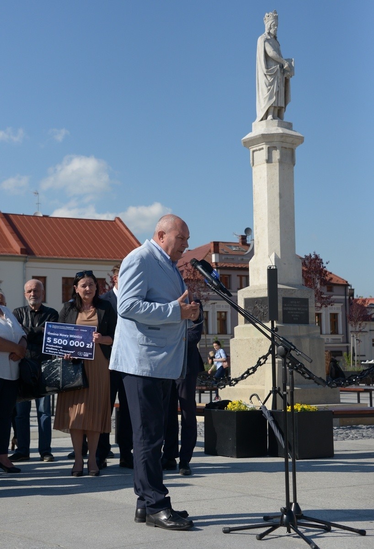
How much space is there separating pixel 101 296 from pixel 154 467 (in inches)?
134

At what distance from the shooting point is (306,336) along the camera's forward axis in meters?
12.9

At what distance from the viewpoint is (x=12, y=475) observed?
23.1 ft

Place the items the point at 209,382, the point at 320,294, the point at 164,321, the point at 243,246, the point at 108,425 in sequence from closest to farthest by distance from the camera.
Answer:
1. the point at 164,321
2. the point at 108,425
3. the point at 209,382
4. the point at 320,294
5. the point at 243,246

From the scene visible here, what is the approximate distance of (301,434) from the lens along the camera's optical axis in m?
7.93

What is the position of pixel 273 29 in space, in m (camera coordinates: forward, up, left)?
(14.16, 4.72, -1.66)

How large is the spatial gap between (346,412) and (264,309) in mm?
2940

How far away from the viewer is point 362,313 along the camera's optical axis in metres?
79.4

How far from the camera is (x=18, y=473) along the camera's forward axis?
718 cm

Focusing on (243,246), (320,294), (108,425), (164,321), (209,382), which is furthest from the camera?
(243,246)

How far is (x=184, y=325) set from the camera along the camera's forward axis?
5.06m

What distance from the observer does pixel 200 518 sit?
4.95m

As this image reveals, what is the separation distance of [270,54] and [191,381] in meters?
8.48

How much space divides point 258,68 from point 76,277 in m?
8.14

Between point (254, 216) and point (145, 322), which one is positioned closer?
point (145, 322)

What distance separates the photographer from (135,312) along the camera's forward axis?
15.8 ft

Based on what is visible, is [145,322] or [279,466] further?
[279,466]

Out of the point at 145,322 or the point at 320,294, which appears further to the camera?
the point at 320,294

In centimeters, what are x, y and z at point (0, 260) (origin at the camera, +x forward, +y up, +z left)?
(5256, 103, 1334)

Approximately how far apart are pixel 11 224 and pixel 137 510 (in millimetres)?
53081

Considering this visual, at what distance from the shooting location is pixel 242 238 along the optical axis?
7425 cm

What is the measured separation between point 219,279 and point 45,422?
12.9ft

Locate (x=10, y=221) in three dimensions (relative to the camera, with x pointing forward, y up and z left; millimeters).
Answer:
(56500, 4055, 13536)
